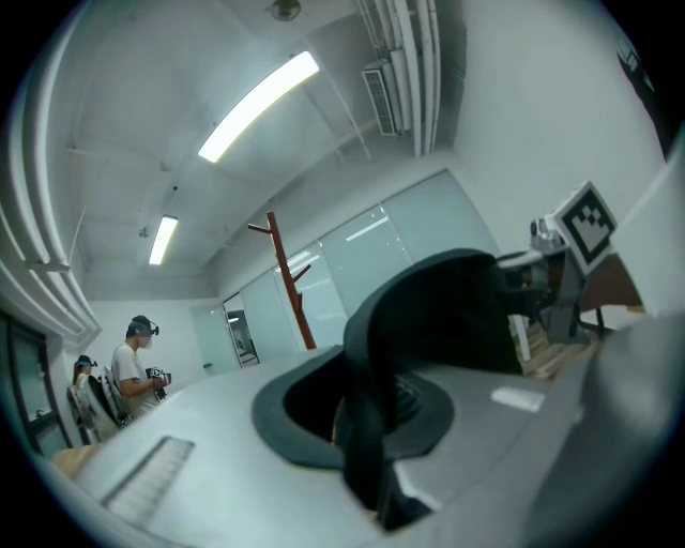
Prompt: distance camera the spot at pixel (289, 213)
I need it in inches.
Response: 110.7 in

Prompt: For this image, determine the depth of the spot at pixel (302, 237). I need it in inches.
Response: 105.7 in

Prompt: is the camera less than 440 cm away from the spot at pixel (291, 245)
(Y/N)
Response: Y

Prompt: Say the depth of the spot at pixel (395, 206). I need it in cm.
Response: 220.1 cm

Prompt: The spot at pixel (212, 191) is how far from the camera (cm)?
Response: 193.4 cm

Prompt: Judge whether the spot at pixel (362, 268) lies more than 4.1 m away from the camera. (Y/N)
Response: N

